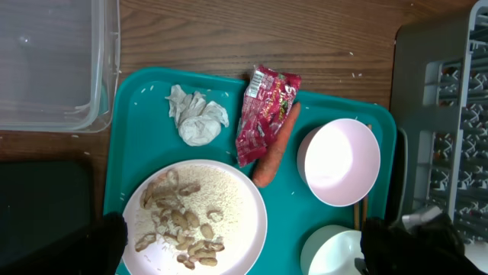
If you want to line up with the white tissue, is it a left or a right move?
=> left
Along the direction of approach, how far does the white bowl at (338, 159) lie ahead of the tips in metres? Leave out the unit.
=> 0.257
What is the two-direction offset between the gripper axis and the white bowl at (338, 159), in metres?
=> 0.145 right; 0.124 down
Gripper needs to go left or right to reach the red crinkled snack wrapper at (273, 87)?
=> right
